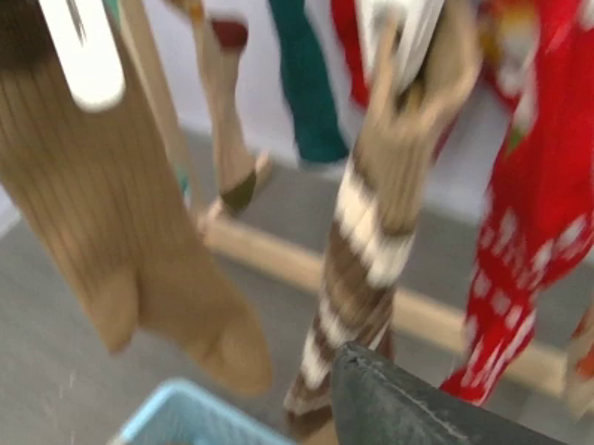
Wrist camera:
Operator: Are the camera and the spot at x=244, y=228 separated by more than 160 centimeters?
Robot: nope
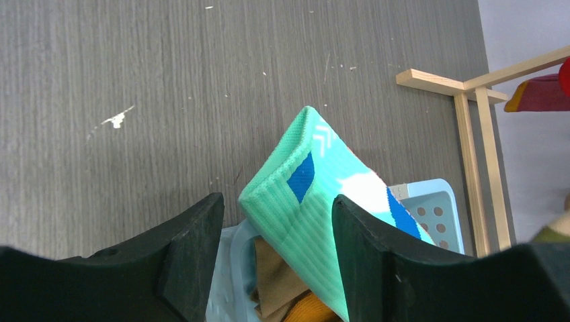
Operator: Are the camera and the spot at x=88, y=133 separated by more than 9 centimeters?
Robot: yep
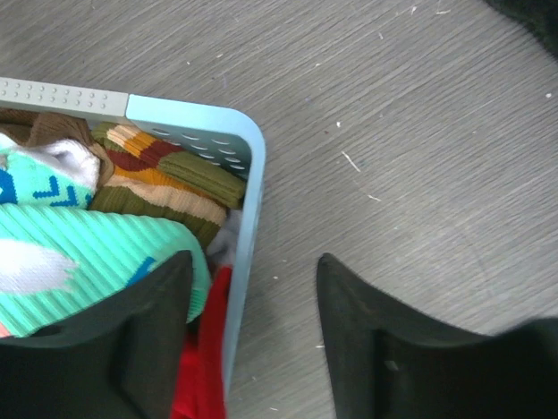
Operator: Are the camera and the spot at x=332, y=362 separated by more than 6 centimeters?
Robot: yep
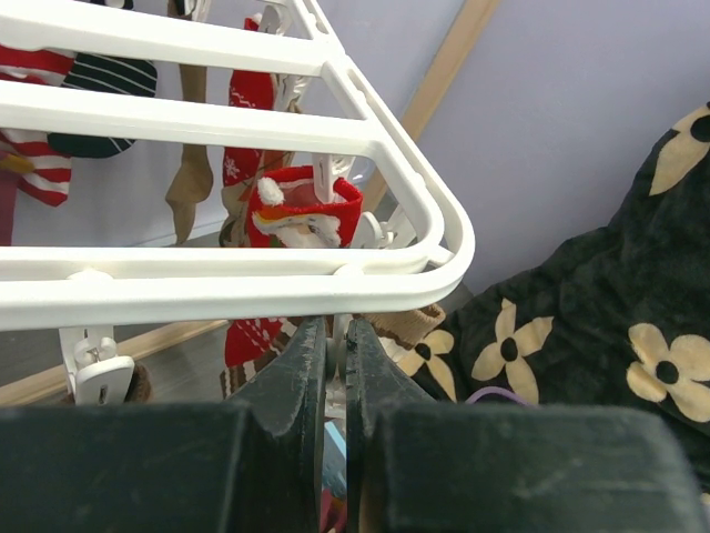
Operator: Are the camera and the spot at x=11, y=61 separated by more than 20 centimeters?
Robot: yep
